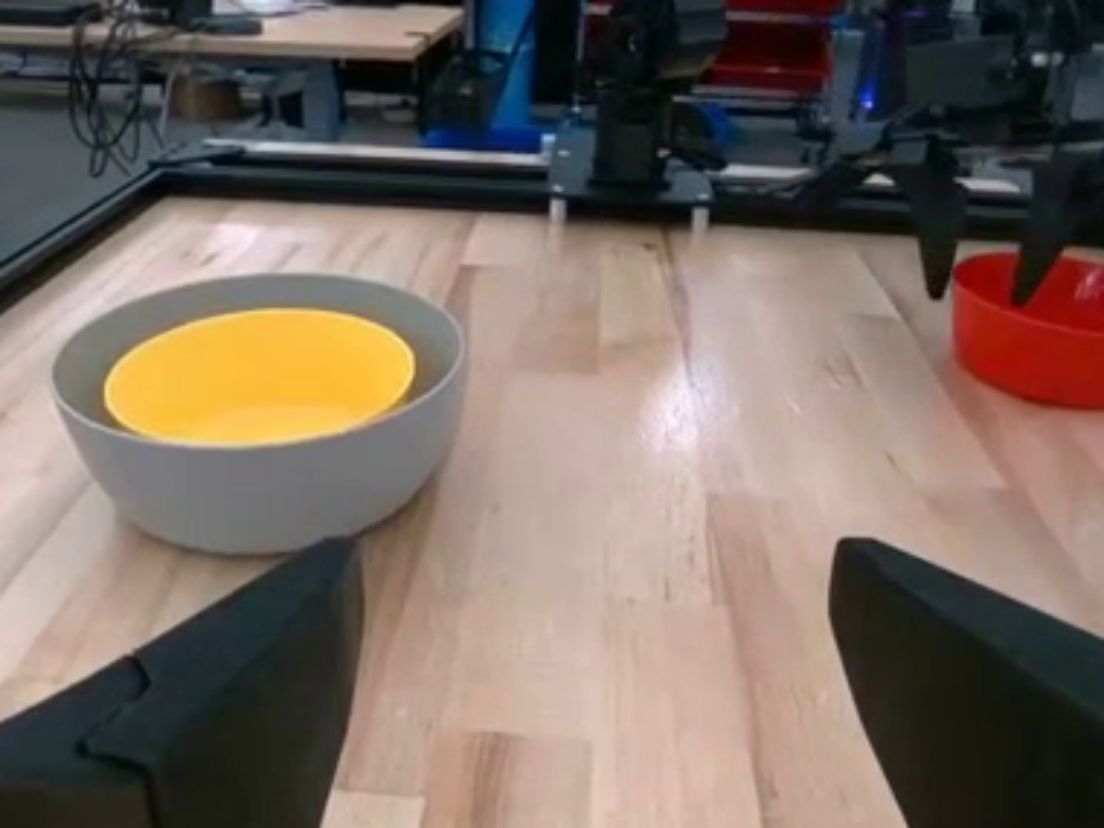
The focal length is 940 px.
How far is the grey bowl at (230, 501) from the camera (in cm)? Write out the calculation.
True size ≈ 13.7 cm
Edges: (69, 432), (460, 396)
Apparent size = sqrt((460 - 69)^2 + (432 - 396)^2) = 393 px
Depth = focal length * true size / apparent size = 940 * 13.7 / 393 = 32.8 cm
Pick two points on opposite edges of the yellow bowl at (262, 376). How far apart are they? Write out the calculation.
True size ≈ 12.3 cm
Edges: (105, 394), (414, 360)
Apparent size = sqrt((414 - 105)^2 + (394 - 360)^2) = 311 px
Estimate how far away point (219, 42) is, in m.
1.893
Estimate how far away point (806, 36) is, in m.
3.541
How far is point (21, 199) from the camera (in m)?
3.291
